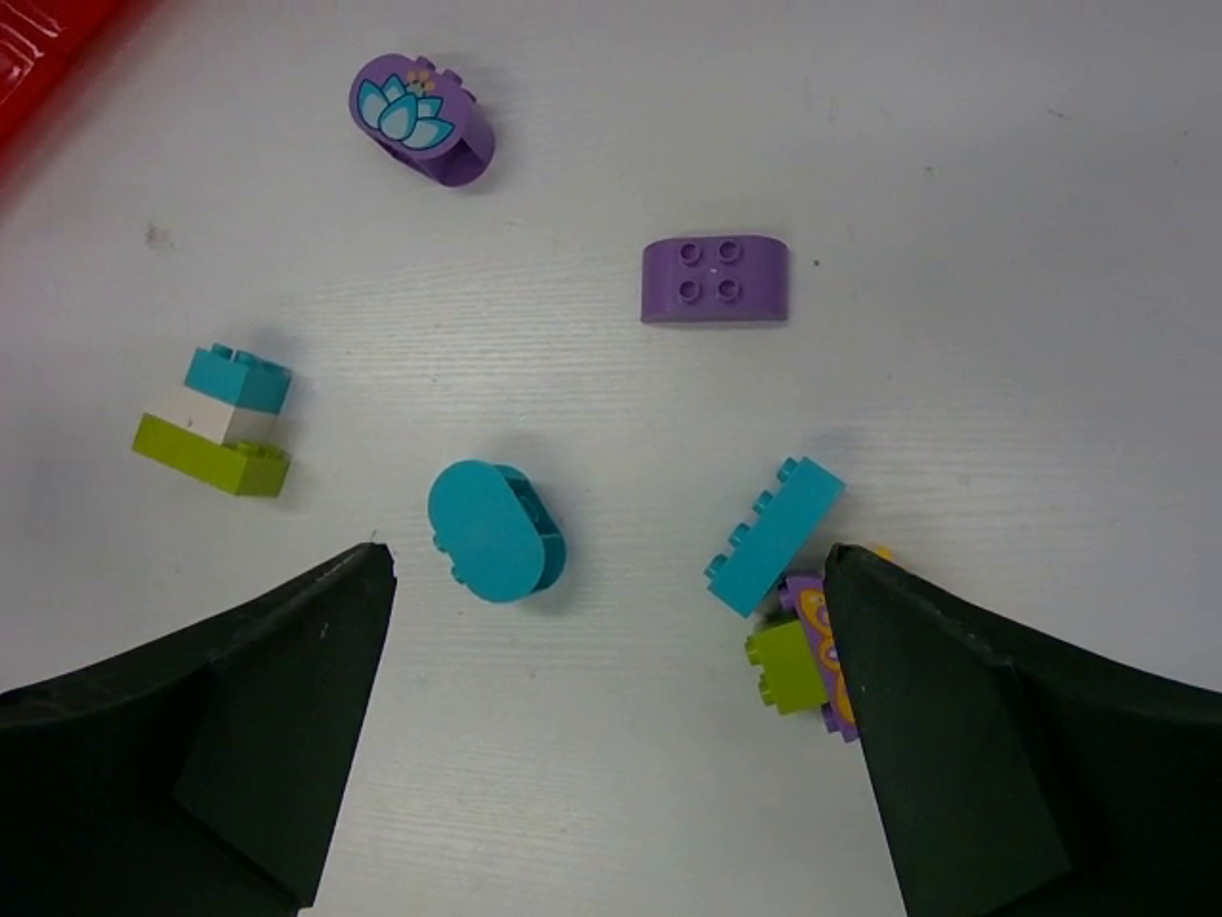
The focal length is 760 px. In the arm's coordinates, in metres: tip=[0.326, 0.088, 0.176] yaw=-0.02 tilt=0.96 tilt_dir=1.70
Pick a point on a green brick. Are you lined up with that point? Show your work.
Green brick: at (783, 663)
Spot straight below the gripper: (701, 541)
Gap right in the image ~ 0.033 m
Gap up in the image ~ -0.045 m
Image right, in the arm's axes = (cos(yaw), sin(yaw)) = (cos(-0.02), sin(-0.02)) = (1.000, -0.020)
Image up, in the arm's axes = (-sin(yaw), cos(yaw)) = (0.020, 1.000)
Move = gap right * image right + gap up * image up = 0.033 * (1.000, -0.020) + (-0.045) * (0.020, 1.000) = (0.032, -0.046) m
Target = tip + move = (0.326, 0.088) + (0.032, -0.046) = (0.358, 0.042) m
Distance to move = sqrt(0.032**2 + (-0.046)**2) = 0.056 m
Lined up (within 0.02 m)? 0.056 >= 0.02, so no
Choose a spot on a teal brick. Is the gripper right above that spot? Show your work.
Teal brick: at (776, 535)
Spot straight below the gripper: (701, 541)
Gap right in the image ~ 0.032 m
Gap up in the image ~ 0.003 m
Image right, in the arm's axes = (cos(yaw), sin(yaw)) = (cos(-0.02), sin(-0.02)) = (1.000, -0.020)
Image up, in the arm's axes = (-sin(yaw), cos(yaw)) = (0.020, 1.000)
Move = gap right * image right + gap up * image up = 0.032 * (1.000, -0.020) + 0.003 * (0.020, 1.000) = (0.032, 0.002) m
Target = tip + move = (0.326, 0.088) + (0.032, 0.002) = (0.358, 0.090) m
Distance to move = sqrt(0.032**2 + 0.002**2) = 0.032 m
Lined up (within 0.02 m)? 0.032 >= 0.02, so no
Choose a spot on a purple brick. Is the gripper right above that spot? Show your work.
Purple brick: at (715, 281)
Spot straight below the gripper: (701, 541)
Gap right in the image ~ 0.010 m
Gap up in the image ~ 0.106 m
Image right, in the arm's axes = (cos(yaw), sin(yaw)) = (cos(-0.02), sin(-0.02)) = (1.000, -0.020)
Image up, in the arm's axes = (-sin(yaw), cos(yaw)) = (0.020, 1.000)
Move = gap right * image right + gap up * image up = 0.010 * (1.000, -0.020) + 0.106 * (0.020, 1.000) = (0.012, 0.106) m
Target = tip + move = (0.326, 0.088) + (0.012, 0.106) = (0.338, 0.194) m
Distance to move = sqrt(0.012**2 + 0.106**2) = 0.107 m
Lined up (within 0.02 m)? 0.107 >= 0.02, so no
